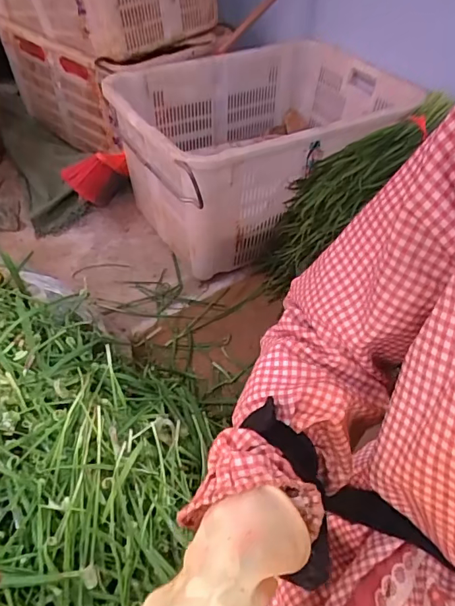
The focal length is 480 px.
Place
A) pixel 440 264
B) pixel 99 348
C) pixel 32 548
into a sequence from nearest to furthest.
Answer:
1. pixel 440 264
2. pixel 32 548
3. pixel 99 348

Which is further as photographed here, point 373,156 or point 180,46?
point 180,46

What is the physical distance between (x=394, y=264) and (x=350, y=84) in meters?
1.235

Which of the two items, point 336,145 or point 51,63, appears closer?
point 336,145

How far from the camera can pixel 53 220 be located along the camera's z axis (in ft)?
4.717

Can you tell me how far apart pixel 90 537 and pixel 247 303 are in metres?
0.729

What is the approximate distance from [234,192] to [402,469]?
84.7 cm

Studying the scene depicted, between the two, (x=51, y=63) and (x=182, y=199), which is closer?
(x=182, y=199)

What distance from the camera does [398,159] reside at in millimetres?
1055

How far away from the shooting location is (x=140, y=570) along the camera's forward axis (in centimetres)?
52.0

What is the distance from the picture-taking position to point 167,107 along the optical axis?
142.1 centimetres

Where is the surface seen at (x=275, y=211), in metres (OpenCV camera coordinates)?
(0.119, -0.224, 1.169)

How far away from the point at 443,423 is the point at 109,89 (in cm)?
131.0

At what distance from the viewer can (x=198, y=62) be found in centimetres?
138.3

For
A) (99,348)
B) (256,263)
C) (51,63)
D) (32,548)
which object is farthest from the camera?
(51,63)

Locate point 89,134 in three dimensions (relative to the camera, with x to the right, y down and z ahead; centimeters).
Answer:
(-50.5, -61.6, 174.2)

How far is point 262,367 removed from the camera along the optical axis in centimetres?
33.5

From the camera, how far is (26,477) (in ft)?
1.843

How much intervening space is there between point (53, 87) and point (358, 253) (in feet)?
5.781

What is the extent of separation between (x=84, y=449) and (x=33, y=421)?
0.083m

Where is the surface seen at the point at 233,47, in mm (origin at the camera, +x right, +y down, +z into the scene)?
(18, -750, 1395)

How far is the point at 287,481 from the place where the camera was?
9.84 inches

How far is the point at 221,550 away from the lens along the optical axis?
0.220 metres
